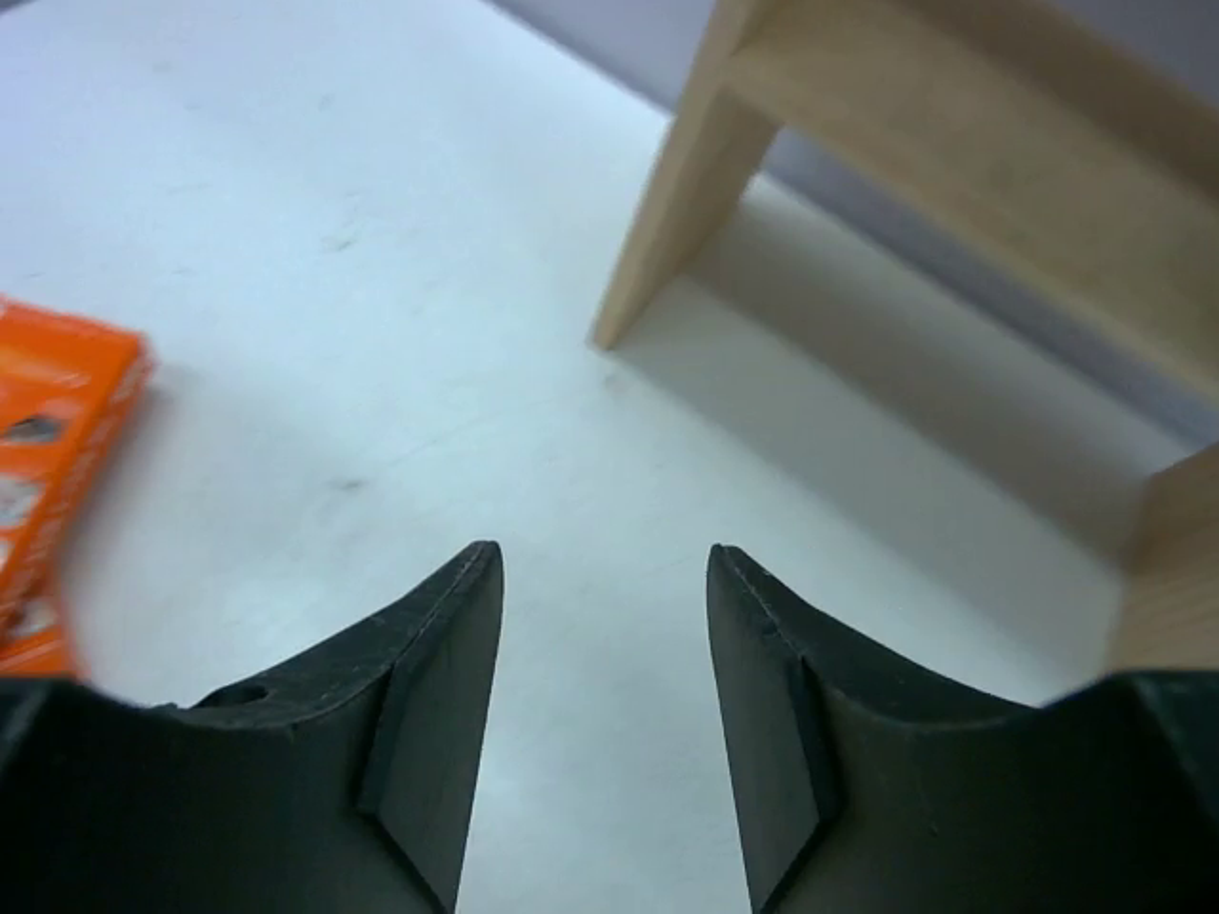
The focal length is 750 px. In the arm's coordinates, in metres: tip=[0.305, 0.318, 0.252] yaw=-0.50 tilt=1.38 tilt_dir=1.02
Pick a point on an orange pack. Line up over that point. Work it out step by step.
Orange pack: pixel (73, 372)
Where the gripper would land: (477, 735)
Error right in the image ≈ -0.203 m
Error up in the image ≈ 0.144 m
Image right, in the arm's axes = (cos(yaw), sin(yaw)) = (cos(-0.50), sin(-0.50)) = (0.878, -0.479)
Image up, in the arm's axes = (-sin(yaw), cos(yaw)) = (0.479, 0.878)
Move = error right · image right + error up · image up = -0.203 · (0.878, -0.479) + 0.144 · (0.479, 0.878) = (-0.109, 0.224) m
New position = tip + move = (0.305, 0.318) + (-0.109, 0.224) = (0.196, 0.542) m
Distance to move = √((-0.109)² + 0.224²) = 0.249 m
Lined up before the move (within 0.02 m)? 0.249 ≥ 0.02, so no
